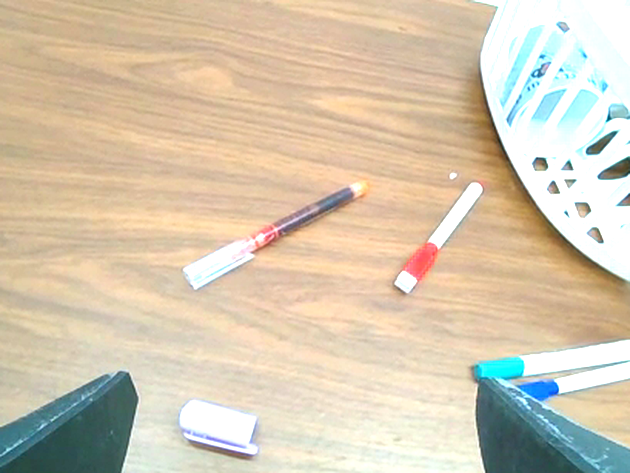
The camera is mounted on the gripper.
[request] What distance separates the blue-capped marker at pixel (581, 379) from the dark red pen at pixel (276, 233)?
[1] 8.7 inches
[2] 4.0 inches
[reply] [1] 8.7 inches
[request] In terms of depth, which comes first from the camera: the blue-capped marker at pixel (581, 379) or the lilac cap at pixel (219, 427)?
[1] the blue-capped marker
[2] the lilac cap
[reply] [2] the lilac cap
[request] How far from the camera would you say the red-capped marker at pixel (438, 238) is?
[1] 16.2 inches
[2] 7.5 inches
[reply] [1] 16.2 inches
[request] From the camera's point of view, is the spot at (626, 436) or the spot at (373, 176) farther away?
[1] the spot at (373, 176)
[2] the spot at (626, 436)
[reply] [1] the spot at (373, 176)
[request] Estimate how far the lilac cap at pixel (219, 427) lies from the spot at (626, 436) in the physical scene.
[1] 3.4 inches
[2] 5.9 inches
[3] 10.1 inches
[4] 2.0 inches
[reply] [3] 10.1 inches
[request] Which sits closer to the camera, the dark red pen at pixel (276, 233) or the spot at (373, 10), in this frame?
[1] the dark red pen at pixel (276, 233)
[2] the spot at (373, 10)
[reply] [1] the dark red pen at pixel (276, 233)
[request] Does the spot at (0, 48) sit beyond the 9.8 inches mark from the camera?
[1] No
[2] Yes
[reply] [2] Yes
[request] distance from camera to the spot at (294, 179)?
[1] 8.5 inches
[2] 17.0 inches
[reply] [2] 17.0 inches
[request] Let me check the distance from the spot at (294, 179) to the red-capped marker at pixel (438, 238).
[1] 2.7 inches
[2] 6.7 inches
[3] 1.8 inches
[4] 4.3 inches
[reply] [4] 4.3 inches
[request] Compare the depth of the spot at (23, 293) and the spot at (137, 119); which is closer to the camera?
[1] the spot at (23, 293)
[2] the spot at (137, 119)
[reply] [1] the spot at (23, 293)
